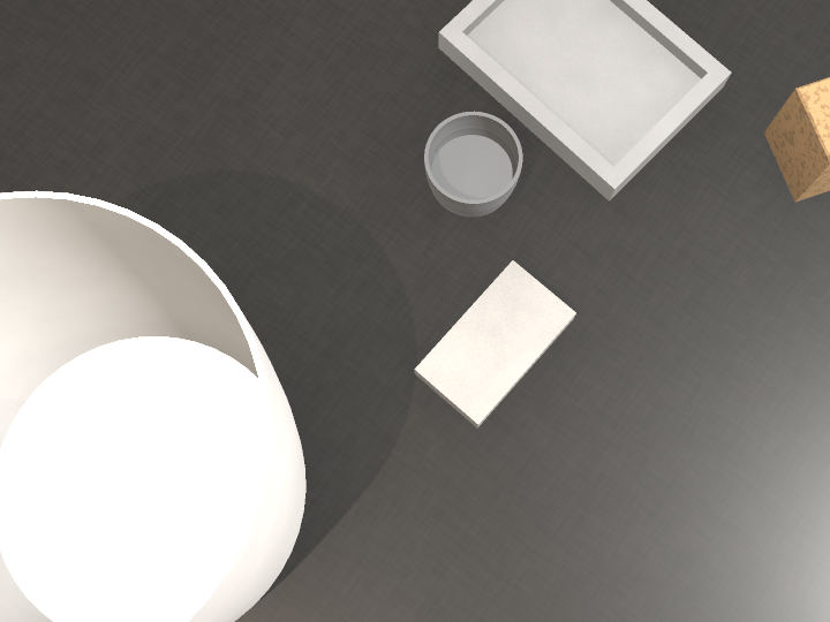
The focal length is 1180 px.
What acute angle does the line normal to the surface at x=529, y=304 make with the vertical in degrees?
0
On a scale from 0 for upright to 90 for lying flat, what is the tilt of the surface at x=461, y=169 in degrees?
90
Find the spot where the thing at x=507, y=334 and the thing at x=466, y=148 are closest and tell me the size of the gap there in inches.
0.9
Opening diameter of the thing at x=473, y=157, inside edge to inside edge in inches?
1.4
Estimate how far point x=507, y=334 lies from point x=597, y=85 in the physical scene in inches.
4.6
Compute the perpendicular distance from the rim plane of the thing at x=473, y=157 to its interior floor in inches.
0.7
